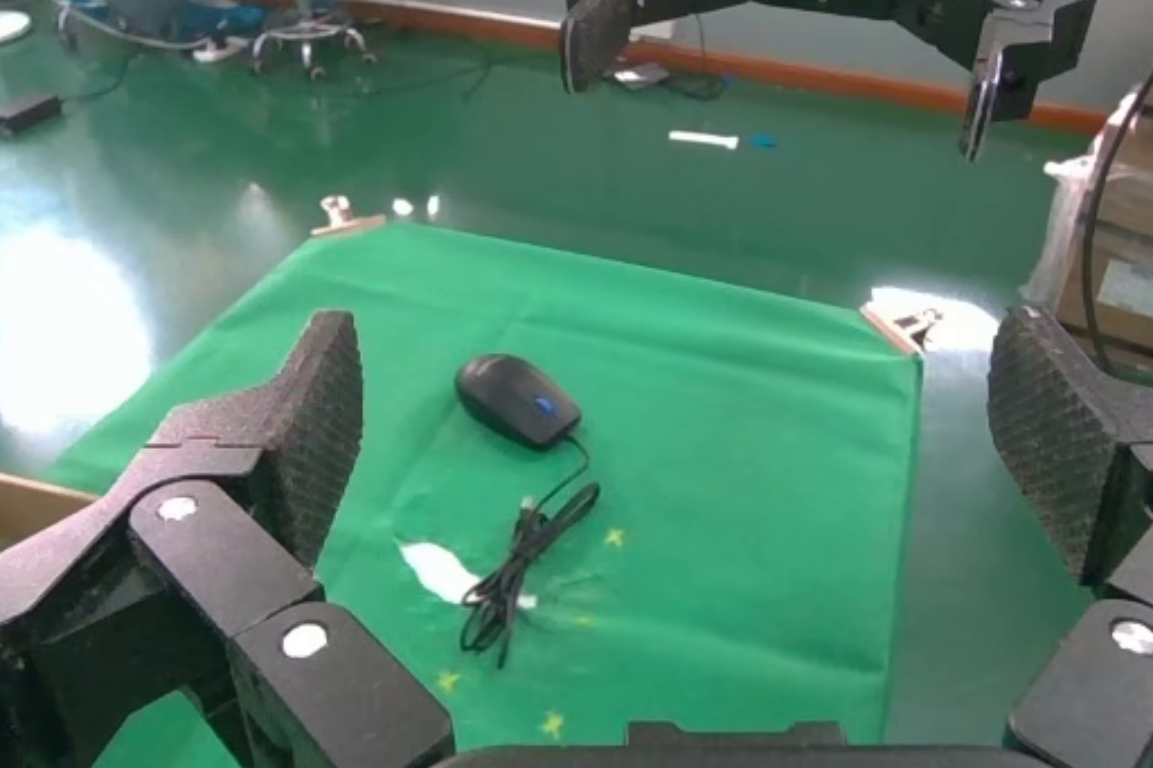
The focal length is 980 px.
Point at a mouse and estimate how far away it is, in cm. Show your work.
Pixel: (512, 397)
Edge pixels: (490, 428), (542, 371)
Apparent span = sqrt((542 - 490)^2 + (428 - 371)^2) = 77 px
Real span ≈ 5.9 cm
Depth = focal length * real span / apparent span = 980 * 5.9 / 77 = 75.1 cm
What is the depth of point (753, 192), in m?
2.734
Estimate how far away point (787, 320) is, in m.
0.870
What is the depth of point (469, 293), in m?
0.879
